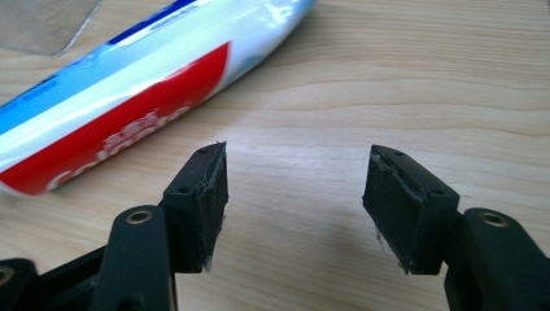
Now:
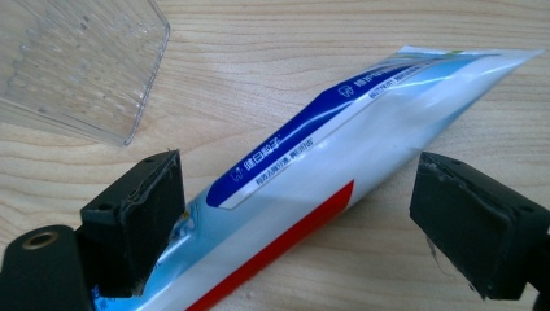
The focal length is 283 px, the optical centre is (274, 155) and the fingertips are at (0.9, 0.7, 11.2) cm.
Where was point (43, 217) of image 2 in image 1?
out of view
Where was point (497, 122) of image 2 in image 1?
[358, 41]
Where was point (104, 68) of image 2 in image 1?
out of view
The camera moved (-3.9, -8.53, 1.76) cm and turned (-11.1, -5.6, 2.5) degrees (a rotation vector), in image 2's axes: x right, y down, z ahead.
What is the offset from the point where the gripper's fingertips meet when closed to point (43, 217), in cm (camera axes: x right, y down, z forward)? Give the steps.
Same point in image 1: out of view, so can't triangulate
Depth by eye ≈ 15.2 cm
Right of the camera ≈ -12.6 cm
Down from the camera ≈ 3.4 cm
From the fingertips = (right, down, depth) - fingertips = (-12.6, 3.4, 15.2) - (0.9, 0.7, 11.2) = (-13.5, 2.7, 4.0) cm
Between the fingers? no
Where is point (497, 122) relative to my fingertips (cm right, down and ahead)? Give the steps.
Same point in image 1: (358, 41)
Lens distortion: small
Without the rotation = (358, 41) rotated by (11.1, 5.6, -2.5) degrees = (393, -40)
Shift in y = -40 - 122 = -162 px
Pixels from centre = -40 - 155 = -195 px
Depth = (focal length * move down - pixels from centre * move ahead) / shift = (283 * (-8.53) - (-195) * 1.76) / (-162) = (-2413.99 - (-343.2)) / (-162) = -2070.79 / (-162) = 12.8 cm
Right of the camera = (x - centre x) * depth / focal length = (497 - 274) * 12.8 / 283 = 10.1 cm
Down from the camera = (y - centre y) * depth / focal length = (122 - 155) * 12.8 / 283 = -1.5 cm
From the fingertips = (right, down, depth) - fingertips = (10.1, -1.5, 12.8) - (0.9, 0.7, 11.2) = (9.2, -2.2, 1.6) cm
Between the fingers? no
